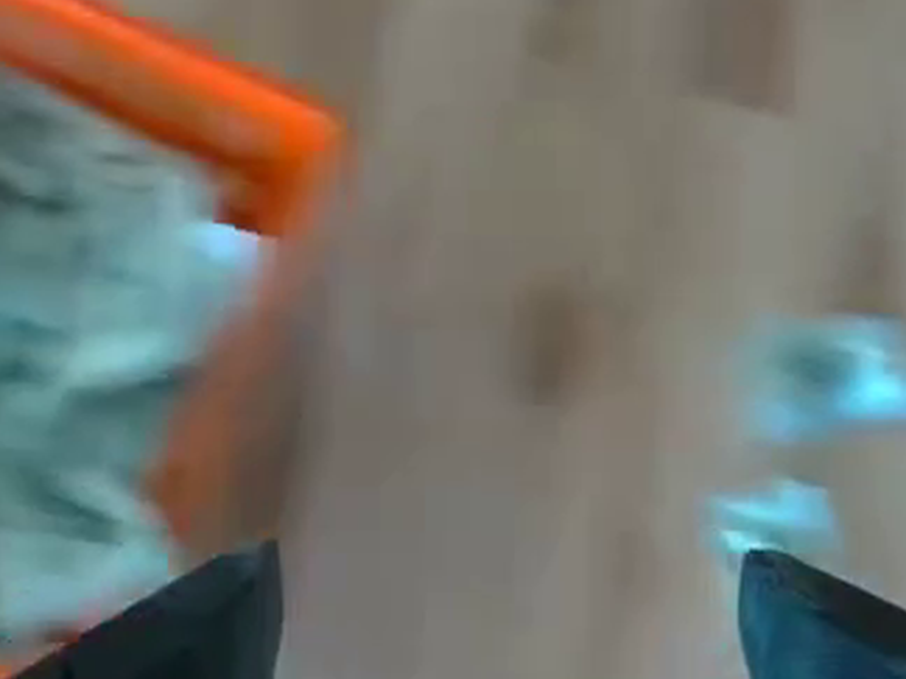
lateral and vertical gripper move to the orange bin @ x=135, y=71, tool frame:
left by 8 centimeters, up by 6 centimeters
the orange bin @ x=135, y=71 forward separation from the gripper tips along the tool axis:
12 centimeters
